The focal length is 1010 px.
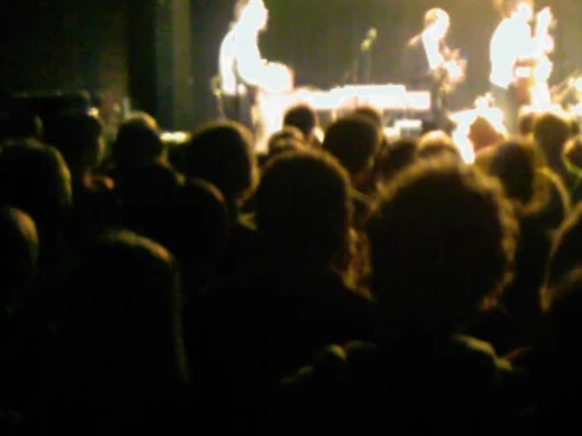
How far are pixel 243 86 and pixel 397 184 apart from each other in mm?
10682

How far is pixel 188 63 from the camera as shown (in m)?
11.2

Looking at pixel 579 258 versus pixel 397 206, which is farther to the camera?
pixel 579 258

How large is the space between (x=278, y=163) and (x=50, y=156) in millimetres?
1008

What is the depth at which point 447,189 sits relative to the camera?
1760mm

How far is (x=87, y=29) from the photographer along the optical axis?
12.2 m

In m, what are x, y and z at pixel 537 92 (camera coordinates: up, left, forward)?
(1.38, -2.71, 10.88)

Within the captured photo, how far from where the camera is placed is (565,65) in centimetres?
1546

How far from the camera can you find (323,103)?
12.4m

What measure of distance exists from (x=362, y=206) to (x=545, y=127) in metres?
1.40

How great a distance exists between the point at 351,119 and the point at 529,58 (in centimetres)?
714

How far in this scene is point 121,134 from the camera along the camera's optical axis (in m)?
4.02

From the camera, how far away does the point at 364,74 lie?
53.9 feet

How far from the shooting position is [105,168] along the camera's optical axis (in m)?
5.02

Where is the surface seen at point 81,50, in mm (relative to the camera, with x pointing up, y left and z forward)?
(1946, 2419, 12025)

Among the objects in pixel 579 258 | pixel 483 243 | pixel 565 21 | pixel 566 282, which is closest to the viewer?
pixel 566 282

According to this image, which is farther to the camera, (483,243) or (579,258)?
(579,258)

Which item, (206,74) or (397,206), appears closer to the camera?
(397,206)

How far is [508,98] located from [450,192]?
9527 millimetres

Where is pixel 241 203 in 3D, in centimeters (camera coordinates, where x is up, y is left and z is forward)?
(5, 16, 348)

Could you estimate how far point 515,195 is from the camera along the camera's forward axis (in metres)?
3.12

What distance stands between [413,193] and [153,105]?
9.32 m

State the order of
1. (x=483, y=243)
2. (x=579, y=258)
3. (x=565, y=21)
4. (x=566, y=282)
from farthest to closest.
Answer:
(x=565, y=21) → (x=579, y=258) → (x=483, y=243) → (x=566, y=282)
